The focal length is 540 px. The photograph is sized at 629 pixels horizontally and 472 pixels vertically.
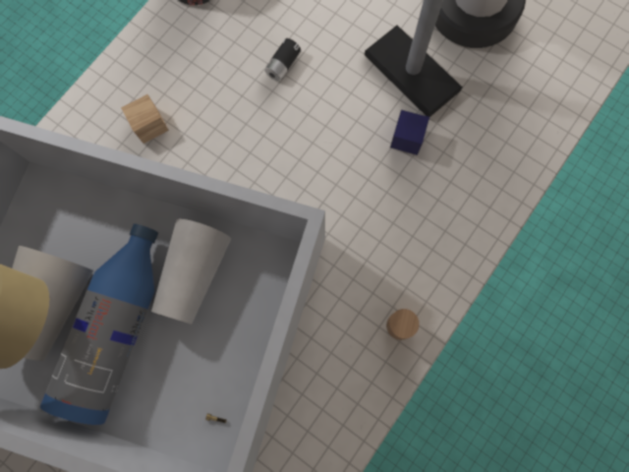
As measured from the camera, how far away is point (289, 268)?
644mm

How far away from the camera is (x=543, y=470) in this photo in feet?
4.167

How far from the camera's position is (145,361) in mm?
622

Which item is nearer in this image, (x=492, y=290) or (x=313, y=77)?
(x=313, y=77)

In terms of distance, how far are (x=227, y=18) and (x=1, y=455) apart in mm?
601

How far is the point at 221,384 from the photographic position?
614mm

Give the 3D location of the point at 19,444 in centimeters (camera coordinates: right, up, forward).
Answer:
(-26.9, -19.0, 49.2)

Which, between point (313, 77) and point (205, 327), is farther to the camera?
point (313, 77)

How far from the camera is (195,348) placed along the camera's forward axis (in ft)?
2.047

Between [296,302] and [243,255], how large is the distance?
154mm

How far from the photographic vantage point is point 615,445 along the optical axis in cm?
128.0

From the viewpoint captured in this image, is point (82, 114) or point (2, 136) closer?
point (2, 136)

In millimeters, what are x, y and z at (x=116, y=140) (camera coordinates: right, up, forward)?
(-253, 123, 691)

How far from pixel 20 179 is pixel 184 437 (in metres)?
0.376

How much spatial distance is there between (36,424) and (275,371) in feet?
0.848

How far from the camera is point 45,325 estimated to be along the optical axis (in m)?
0.575

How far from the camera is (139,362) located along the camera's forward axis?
62.2 cm
